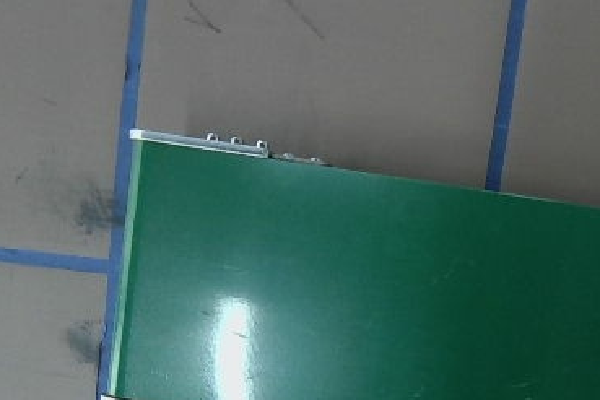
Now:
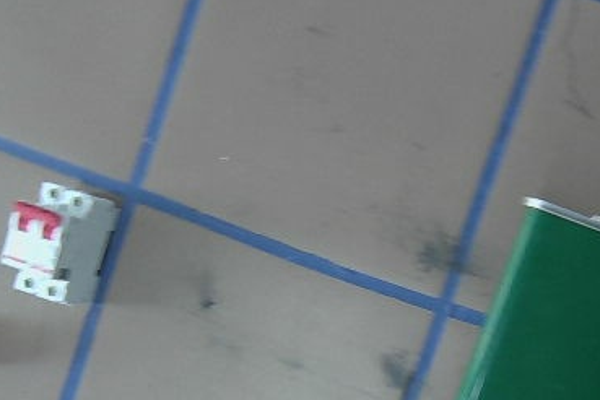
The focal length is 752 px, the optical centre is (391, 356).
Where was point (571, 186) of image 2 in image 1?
[215, 110]
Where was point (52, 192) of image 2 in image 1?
out of view
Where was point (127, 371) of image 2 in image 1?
out of view
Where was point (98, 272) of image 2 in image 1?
out of view
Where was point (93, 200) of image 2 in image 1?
out of view
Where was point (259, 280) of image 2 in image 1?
out of view
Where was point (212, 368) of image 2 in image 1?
out of view
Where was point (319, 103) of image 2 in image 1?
out of view
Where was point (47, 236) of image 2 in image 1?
out of view
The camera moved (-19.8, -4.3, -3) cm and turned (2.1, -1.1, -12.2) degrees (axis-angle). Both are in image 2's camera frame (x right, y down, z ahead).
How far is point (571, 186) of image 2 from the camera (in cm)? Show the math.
Match in image 1: (215, 110)
Lens distortion: small
With the camera's turn undone = (215, 110) rotated by (-2.1, 1.1, 12.2) degrees = (284, 111)
Shift in x = 284 - 571 = -287 px
Pixels from centre = 284 - 391 = -107 px
Depth = (focal length * move right - pixels from centre * move ahead) / shift = (752 * (-19.8) - (-107) * (-3)) / (-287) = (-14889.6 - 321) / (-287) = -15210.6 / (-287) = 53.0 cm
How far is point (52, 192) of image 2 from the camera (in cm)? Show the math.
Match in image 1: out of view, so can't triangulate
Estimated depth ~ 51.5 cm
